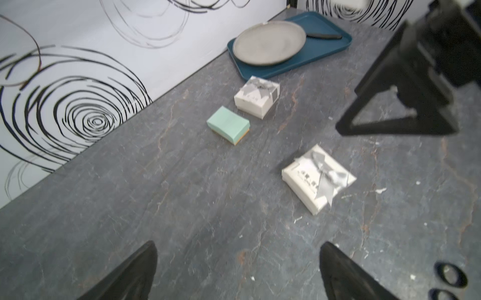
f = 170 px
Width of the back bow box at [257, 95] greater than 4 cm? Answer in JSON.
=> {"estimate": true}
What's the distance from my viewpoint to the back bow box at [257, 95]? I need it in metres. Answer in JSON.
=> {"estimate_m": 0.361}
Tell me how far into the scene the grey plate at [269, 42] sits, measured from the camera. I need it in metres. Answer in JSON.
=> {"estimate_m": 0.497}
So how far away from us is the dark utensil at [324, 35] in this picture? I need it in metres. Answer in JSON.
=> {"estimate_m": 0.476}
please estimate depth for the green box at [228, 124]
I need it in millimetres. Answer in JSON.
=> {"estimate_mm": 346}
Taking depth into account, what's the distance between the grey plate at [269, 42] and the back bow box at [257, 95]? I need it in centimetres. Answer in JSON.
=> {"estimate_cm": 23.8}
